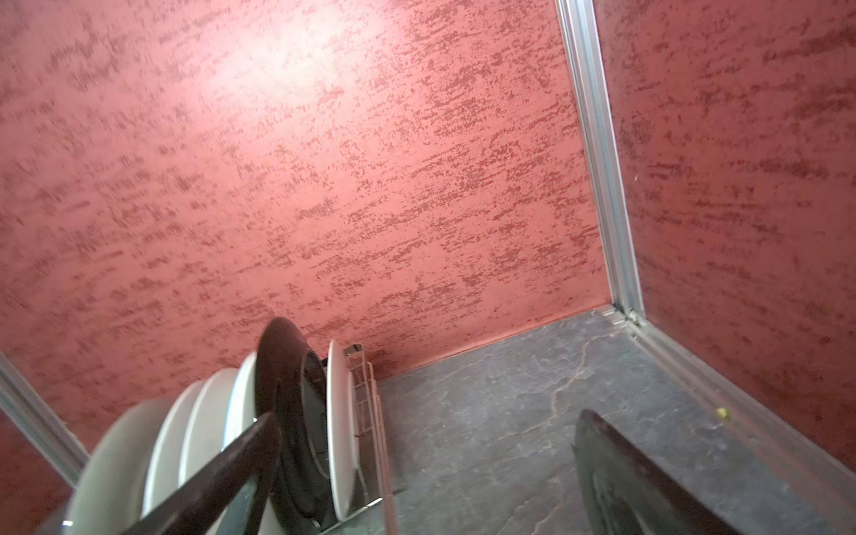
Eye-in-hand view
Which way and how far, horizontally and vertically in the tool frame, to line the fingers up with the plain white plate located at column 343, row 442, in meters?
Shift 0.076 meters left and 0.198 meters down.
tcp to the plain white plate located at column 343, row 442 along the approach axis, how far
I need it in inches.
Estimated 5.1 inches.
